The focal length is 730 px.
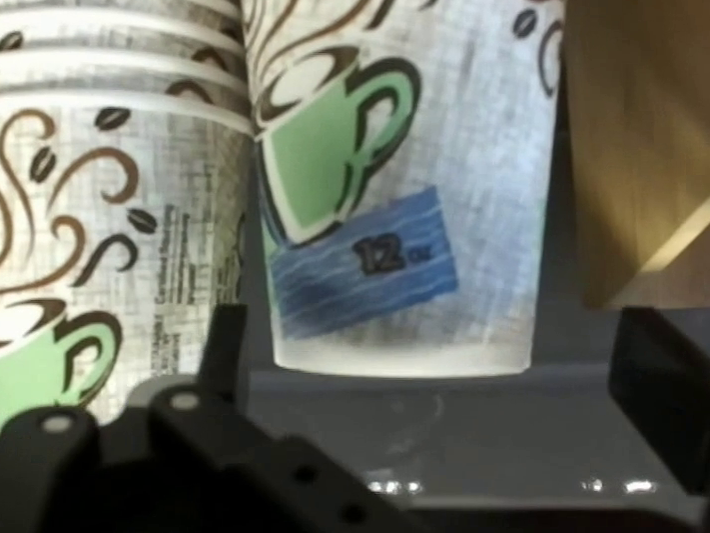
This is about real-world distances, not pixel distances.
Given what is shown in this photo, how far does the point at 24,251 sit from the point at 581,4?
0.658 feet

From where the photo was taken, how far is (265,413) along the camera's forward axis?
12.79 inches

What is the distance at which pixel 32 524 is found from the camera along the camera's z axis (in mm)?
87

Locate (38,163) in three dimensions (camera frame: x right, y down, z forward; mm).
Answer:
(-70, -23, 157)

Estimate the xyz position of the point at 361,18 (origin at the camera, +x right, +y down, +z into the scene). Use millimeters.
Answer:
(1, -45, 134)

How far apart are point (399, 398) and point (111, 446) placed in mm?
223

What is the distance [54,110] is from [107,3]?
2.8cm

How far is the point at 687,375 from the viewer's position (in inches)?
5.38

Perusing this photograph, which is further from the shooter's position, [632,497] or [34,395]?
[632,497]

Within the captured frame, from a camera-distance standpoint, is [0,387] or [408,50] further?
[0,387]

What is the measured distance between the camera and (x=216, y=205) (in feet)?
0.576

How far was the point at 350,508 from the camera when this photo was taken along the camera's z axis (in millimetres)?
87

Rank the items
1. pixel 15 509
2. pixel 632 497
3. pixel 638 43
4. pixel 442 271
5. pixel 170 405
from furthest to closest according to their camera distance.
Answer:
1. pixel 632 497
2. pixel 638 43
3. pixel 442 271
4. pixel 170 405
5. pixel 15 509

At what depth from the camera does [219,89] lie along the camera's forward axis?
17.4 cm

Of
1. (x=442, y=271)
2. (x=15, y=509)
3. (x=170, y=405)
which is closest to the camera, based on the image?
(x=15, y=509)

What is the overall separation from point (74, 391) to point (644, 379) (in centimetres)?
11.9

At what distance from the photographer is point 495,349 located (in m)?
0.140

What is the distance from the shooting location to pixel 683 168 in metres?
0.203

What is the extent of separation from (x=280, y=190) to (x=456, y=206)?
3.5 cm

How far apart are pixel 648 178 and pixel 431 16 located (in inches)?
4.56

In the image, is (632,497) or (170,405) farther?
(632,497)

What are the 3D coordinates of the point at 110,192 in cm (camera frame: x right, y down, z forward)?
(-5.5, -1.7, 16.0)

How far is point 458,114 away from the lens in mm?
134
